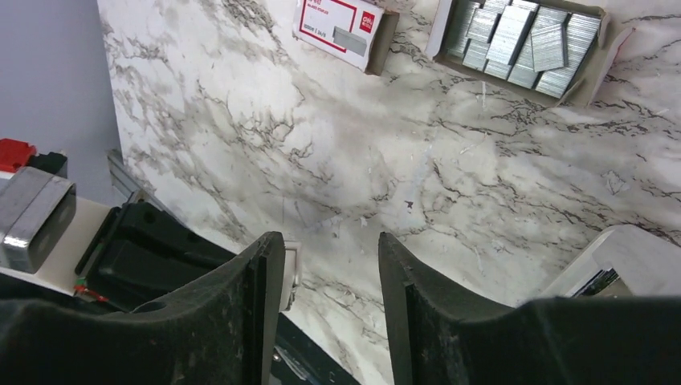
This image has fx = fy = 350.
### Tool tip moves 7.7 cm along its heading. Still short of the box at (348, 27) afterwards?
Yes.

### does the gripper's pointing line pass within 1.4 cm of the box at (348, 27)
No.

